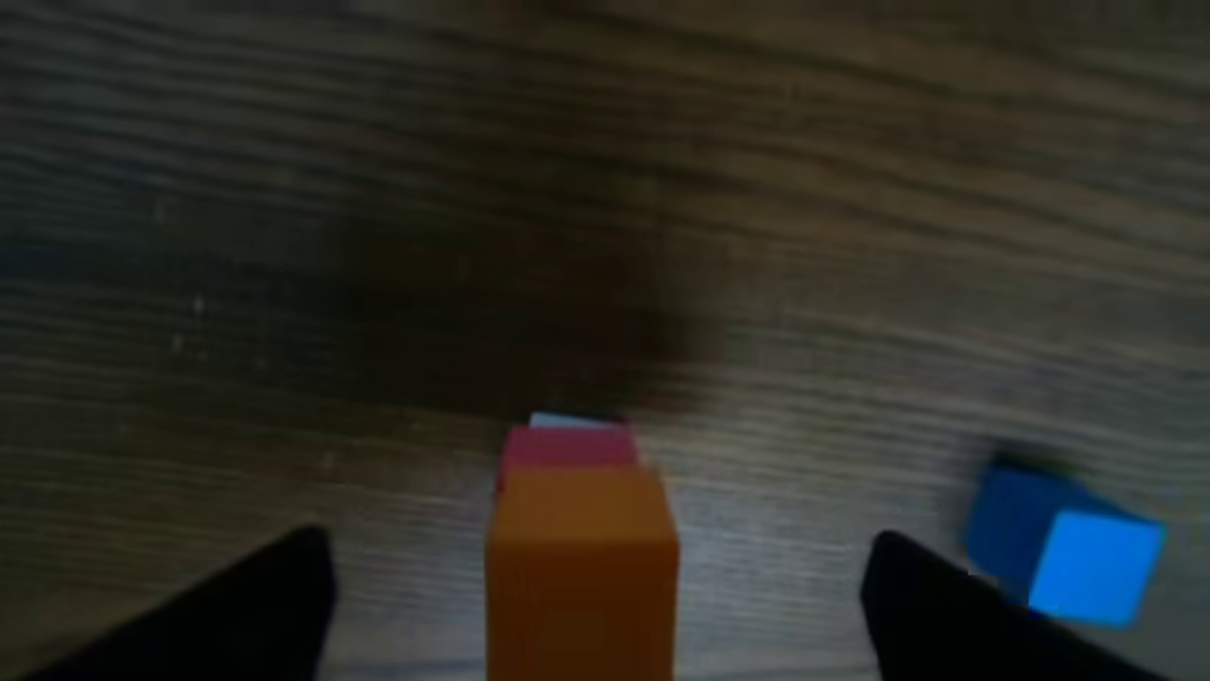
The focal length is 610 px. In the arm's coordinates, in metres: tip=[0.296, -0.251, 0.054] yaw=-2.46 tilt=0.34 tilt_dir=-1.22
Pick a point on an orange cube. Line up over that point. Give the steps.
Orange cube: pixel (581, 540)
Where the gripper would land: (593, 568)
Gap right in the picture ~ -0.003 m
Gap up in the picture ~ 0.013 m
Picture right, in the arm's axes = (cos(yaw), sin(yaw)) = (cos(-2.46), sin(-2.46)) = (-0.777, -0.630)
Picture up, in the arm's axes = (-sin(yaw), cos(yaw)) = (0.630, -0.777)
Move = gap right * picture right + gap up * picture up = -0.003 * (-0.777, -0.630) + 0.013 * (0.630, -0.777) = (0.011, -0.008) m
Goal = tip + move = (0.296, -0.251) + (0.011, -0.008) = (0.307, -0.259) m
Distance to move = sqrt(0.011**2 + (-0.008)**2) = 0.014 m
Lined up before moving (within 0.02 m)? 0.014 < 0.02, so yes
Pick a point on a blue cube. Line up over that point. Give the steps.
Blue cube: pixel (1069, 551)
Where the gripper would land: (593, 568)
Gap right in the picture ~ 0.111 m
Gap up in the picture ~ -0.018 m (as if seen from straight overhead; perspective puts the point's pixel above the landing spot)
Picture right, in the arm's axes = (cos(yaw), sin(yaw)) = (cos(-2.46), sin(-2.46)) = (-0.777, -0.630)
Picture up, in the arm's axes = (-sin(yaw), cos(yaw)) = (0.630, -0.777)
Move = gap right * picture right + gap up * picture up = 0.111 * (-0.777, -0.630) + (-0.018) * (0.630, -0.777) = (-0.098, -0.056) m
Goal = tip + move = (0.296, -0.251) + (-0.098, -0.056) = (0.198, -0.307) m
Distance to move = sqrt((-0.098)**2 + (-0.056)**2) = 0.113 m
Lined up before moving (within 0.02 m)? 0.113 >= 0.02, so no
